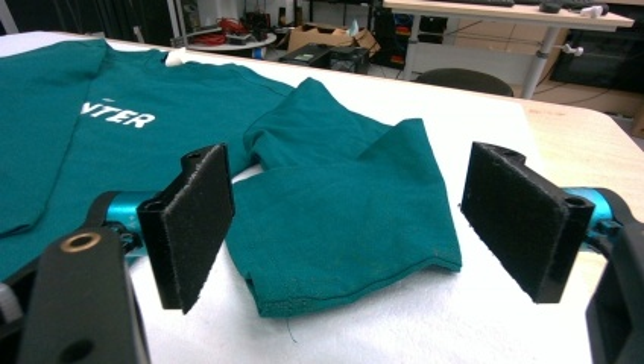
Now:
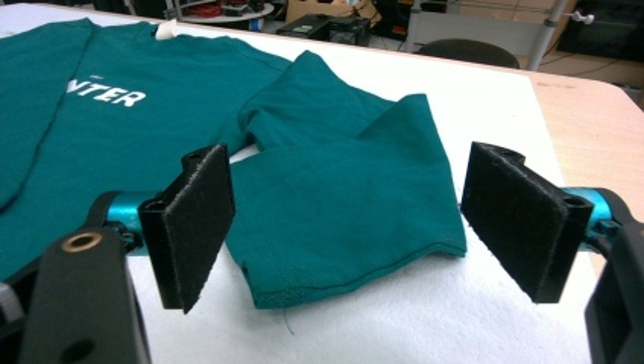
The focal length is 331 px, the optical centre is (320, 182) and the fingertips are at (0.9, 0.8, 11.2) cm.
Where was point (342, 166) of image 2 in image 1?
[342, 185]
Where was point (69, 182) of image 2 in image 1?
[83, 198]
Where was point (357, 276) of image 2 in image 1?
[357, 288]
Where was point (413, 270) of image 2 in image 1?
[411, 284]
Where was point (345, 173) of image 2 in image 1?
[345, 192]
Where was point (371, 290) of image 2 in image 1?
[370, 302]
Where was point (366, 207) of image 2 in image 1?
[366, 223]
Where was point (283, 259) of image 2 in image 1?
[285, 271]
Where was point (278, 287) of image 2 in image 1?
[282, 296]
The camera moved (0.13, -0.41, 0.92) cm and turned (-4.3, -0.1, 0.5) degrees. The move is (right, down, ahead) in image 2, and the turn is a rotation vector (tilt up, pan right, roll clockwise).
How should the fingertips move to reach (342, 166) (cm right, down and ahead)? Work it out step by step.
Same point in image 1: (342, 185)
Lens distortion: small
With the camera's turn undone = (342, 185) rotated by (4.3, 0.1, -0.5) degrees = (343, 160)
Disparity in y = 160 - 166 = -6 px, too small to triangulate
Estimated depth: about 21.4 cm
Right of the camera = (x - centre x) * depth / focal length = (342 - 320) * 21.4 / 331 = 1.4 cm
Down from the camera = (y - centre y) * depth / focal length = (166 - 182) * 21.4 / 331 = -1.0 cm
Offset = (right, down, depth) - fingertips = (1.4, -1.0, 21.4) - (0.9, 0.8, 11.2) = (0.5, -1.8, 10.2) cm
Between the fingers? no
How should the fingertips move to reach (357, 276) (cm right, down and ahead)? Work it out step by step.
Same point in image 1: (357, 288)
Lens distortion: small
With the camera's turn undone = (357, 288) rotated by (4.3, 0.1, -0.5) degrees = (358, 261)
Disparity in y = 261 - 276 = -15 px
Pixels from centre = 261 - 182 = 79 px
Depth = (focal length * move down - pixels from centre * move ahead) / disparity = (331 * (-0.41) - 79 * 0.92) / (-15) = (-135.71 - 72.68) / (-15) = -208.39 / (-15) = 13.9 cm
Right of the camera = (x - centre x) * depth / focal length = (357 - 320) * 13.9 / 331 = 1.6 cm
Down from the camera = (y - centre y) * depth / focal length = (276 - 182) * 13.9 / 331 = 3.9 cm
Offset = (right, down, depth) - fingertips = (1.6, 3.9, 13.9) - (0.9, 0.8, 11.2) = (0.7, 3.1, 2.7) cm
Between the fingers? no
